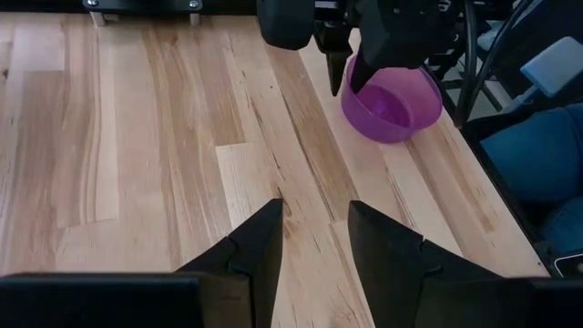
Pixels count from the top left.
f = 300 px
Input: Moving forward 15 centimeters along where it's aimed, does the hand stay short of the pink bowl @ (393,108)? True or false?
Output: True.
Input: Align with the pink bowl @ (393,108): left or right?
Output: Right.
